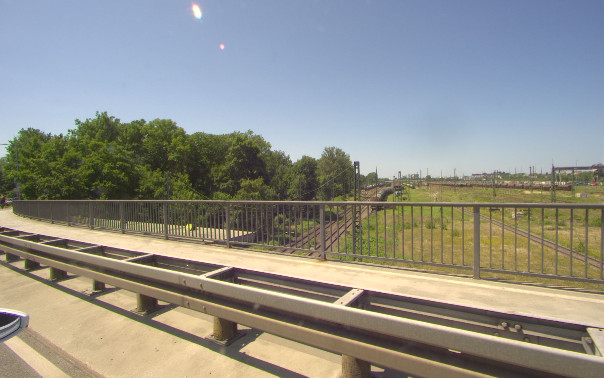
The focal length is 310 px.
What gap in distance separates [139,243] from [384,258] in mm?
29803

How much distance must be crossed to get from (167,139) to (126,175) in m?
20.9

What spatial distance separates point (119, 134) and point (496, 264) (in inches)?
2589

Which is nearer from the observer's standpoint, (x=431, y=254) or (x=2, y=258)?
(x=2, y=258)

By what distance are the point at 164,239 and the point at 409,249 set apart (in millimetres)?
41094

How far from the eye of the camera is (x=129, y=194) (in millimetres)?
49966

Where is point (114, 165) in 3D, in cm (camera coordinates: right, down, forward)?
(-2718, -403, 4456)

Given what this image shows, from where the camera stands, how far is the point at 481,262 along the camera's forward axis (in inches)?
1416

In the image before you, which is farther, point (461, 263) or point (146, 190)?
point (146, 190)

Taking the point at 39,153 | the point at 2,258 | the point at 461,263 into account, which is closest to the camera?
the point at 2,258

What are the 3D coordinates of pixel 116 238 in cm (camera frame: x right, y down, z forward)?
(-513, 116, 854)

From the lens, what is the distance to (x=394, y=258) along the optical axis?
114ft

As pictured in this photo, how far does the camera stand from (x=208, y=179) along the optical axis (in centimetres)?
6997

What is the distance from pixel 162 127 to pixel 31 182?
29.1 metres

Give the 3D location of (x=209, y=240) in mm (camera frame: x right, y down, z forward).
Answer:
(-2100, 989, 6982)

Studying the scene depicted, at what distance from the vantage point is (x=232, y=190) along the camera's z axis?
222 ft

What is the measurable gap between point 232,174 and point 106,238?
63449 mm

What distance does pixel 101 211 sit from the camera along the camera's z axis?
10291mm

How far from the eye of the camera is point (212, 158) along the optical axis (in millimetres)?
73951

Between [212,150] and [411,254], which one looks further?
[212,150]

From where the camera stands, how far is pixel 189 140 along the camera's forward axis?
228 ft

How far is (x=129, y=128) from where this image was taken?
207ft

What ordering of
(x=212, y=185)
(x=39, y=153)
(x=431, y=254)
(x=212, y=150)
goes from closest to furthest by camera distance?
1. (x=431, y=254)
2. (x=39, y=153)
3. (x=212, y=185)
4. (x=212, y=150)
